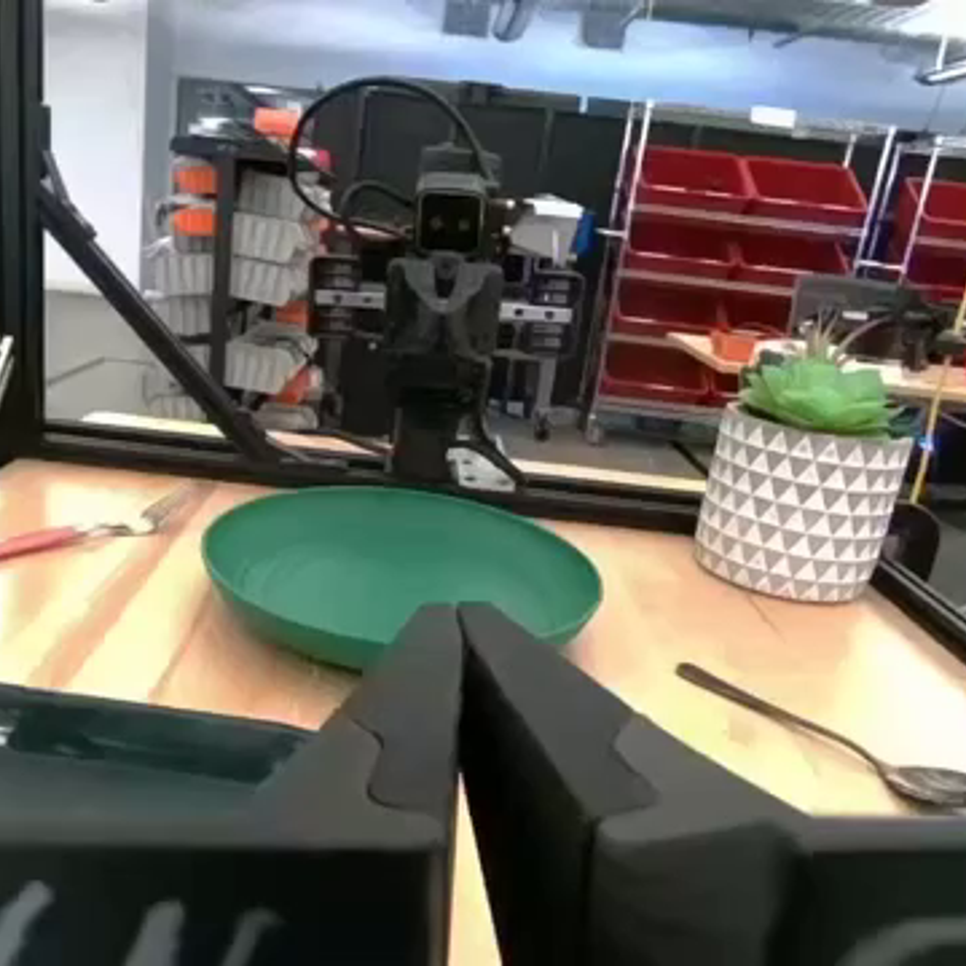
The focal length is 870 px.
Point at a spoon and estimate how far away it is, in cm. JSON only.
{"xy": [932, 787], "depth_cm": 40.0}
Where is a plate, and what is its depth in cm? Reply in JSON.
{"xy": [328, 559], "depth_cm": 59.3}
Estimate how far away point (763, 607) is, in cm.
60.1
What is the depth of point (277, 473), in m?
0.75
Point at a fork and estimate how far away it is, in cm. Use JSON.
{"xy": [49, 538], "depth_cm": 58.8}
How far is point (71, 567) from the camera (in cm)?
56.0
